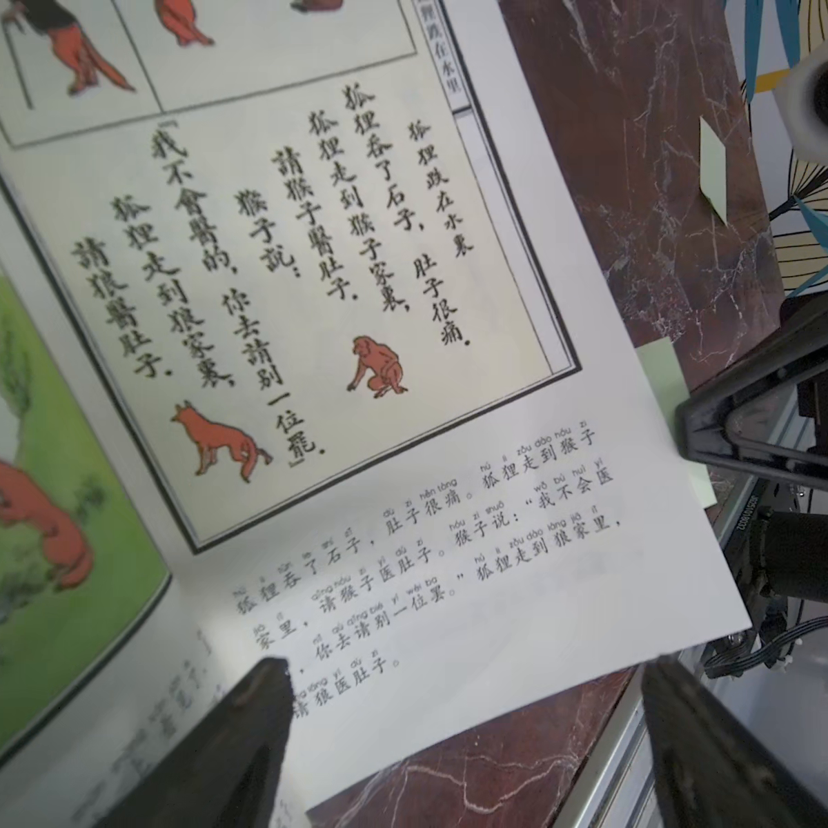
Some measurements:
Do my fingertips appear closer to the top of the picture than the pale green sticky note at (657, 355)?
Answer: no
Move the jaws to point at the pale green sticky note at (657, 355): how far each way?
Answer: right by 62 millimetres; up by 36 millimetres
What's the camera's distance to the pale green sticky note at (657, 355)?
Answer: 150 millimetres
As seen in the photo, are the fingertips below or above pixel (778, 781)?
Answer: above
